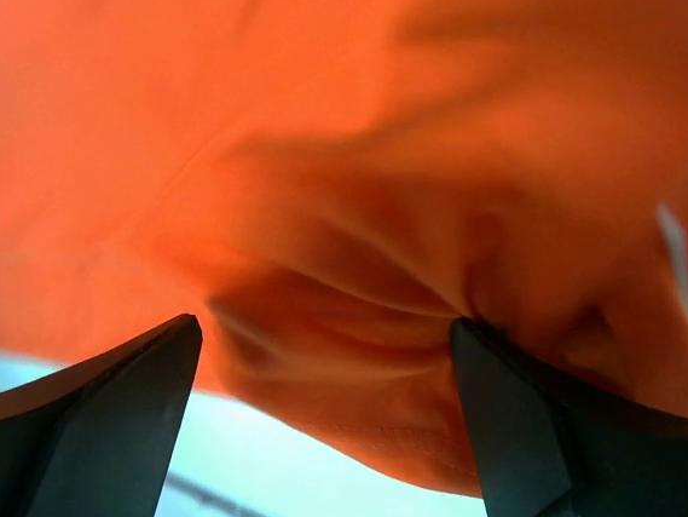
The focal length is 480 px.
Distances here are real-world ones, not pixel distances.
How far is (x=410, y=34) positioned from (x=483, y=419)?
94 mm

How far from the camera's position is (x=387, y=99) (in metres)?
0.116

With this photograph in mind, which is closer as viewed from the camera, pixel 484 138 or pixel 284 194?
pixel 484 138

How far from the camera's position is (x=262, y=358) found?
178mm

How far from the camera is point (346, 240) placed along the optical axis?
5.55 inches

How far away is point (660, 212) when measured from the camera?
0.100 metres

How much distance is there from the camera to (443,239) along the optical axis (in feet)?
0.418

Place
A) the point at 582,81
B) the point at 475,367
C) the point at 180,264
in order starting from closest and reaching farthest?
the point at 582,81, the point at 475,367, the point at 180,264

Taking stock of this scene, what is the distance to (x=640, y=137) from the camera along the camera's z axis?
9.7cm

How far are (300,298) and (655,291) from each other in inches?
4.08

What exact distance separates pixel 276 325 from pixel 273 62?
0.086m

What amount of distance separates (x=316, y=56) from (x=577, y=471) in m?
0.110

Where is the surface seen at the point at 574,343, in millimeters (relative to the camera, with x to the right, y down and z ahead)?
(61, 22, 123)

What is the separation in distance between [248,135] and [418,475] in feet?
0.432

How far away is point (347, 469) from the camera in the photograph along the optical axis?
0.239m

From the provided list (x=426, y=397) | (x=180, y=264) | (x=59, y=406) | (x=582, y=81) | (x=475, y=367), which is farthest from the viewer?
(x=180, y=264)

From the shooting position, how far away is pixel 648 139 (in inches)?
3.79

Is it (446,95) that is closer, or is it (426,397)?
(446,95)

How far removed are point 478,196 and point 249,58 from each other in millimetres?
76

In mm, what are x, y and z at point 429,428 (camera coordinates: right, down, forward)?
(30, 59, 163)

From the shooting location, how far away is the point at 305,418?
0.186 metres

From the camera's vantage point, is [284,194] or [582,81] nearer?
[582,81]

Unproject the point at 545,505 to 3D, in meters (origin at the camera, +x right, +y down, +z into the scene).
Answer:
(0.036, 0.044, 0.081)
